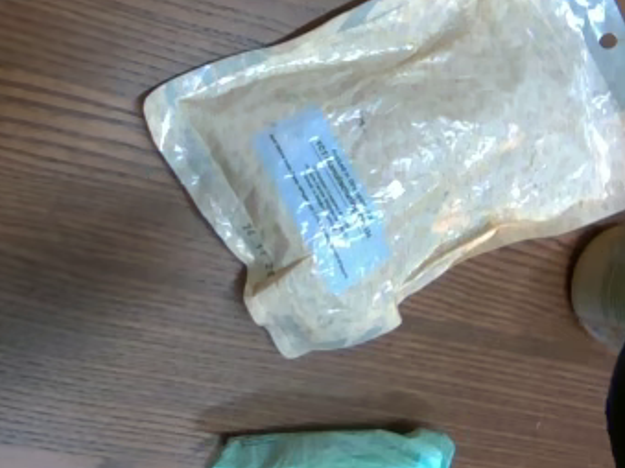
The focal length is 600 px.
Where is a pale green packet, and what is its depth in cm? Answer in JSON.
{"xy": [347, 459], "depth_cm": 27.3}
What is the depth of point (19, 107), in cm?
25.7
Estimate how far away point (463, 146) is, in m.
0.27
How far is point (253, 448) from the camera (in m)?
0.27
